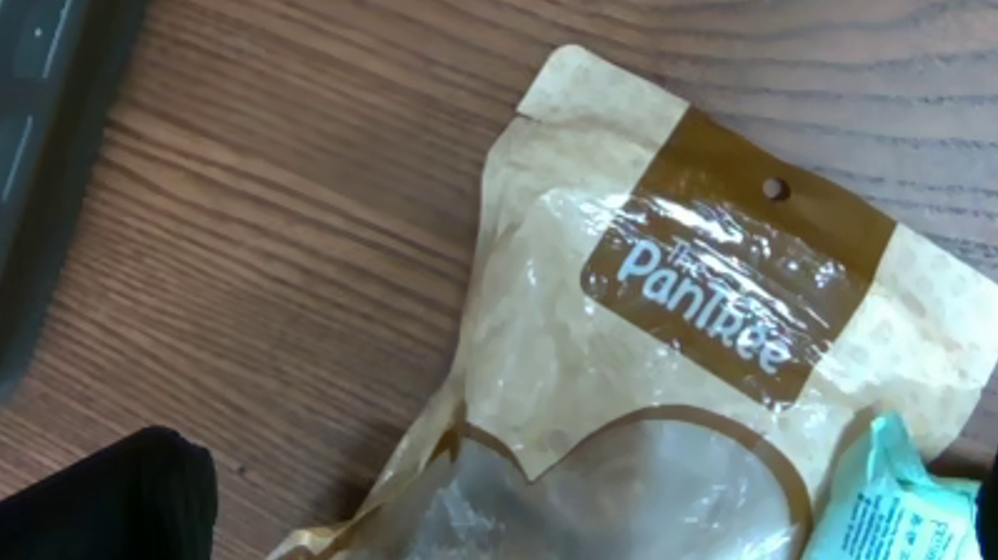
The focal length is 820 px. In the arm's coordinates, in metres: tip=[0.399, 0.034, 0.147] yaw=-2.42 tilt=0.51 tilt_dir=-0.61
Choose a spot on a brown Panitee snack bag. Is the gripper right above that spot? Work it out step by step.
Brown Panitee snack bag: at (711, 313)
Going straight down, the gripper lands at: (645, 332)
Offset right in the image ≈ 0.018 m
Offset up in the image ≈ 0.005 m
Image right, in the arm's axes = (cos(yaw), sin(yaw)) = (cos(-2.42), sin(-2.42)) = (-0.751, -0.661)
Image up, in the arm's axes = (-sin(yaw), cos(yaw)) = (0.661, -0.751)
Move = offset right · image right + offset up · image up = 0.018 · (-0.751, -0.661) + 0.005 · (0.661, -0.751) = (-0.010, -0.016) m
Goal = tip + move = (0.399, 0.034) + (-0.010, -0.016) = (0.389, 0.018) m
Distance to move = √((-0.010)² + (-0.016)²) = 0.019 m
Lined up (within 0.02 m)? 0.019 < 0.02, so yes
